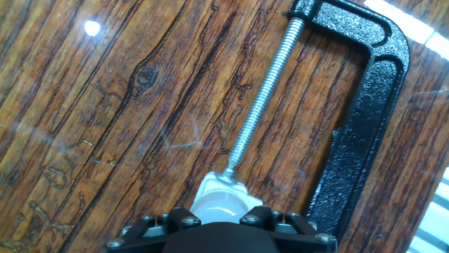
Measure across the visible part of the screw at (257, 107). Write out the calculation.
True span ≈ 17.1 cm
Opposite edges: (225, 177), (299, 18)
Span in pixels = √((299 - 225)² + (177 - 18)²) = 175 px
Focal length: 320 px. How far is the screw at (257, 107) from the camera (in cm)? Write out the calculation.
Distance = focal length · true span / span in pixels = 320 · 17.1 / 175 = 31.3 cm
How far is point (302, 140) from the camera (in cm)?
33.1
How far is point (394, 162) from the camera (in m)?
0.328
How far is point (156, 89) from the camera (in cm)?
33.3
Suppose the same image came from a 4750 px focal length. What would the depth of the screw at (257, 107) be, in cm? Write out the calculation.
Distance = focal length · true span / span in pixels = 4750 · 17.1 / 175 = 464.1 cm
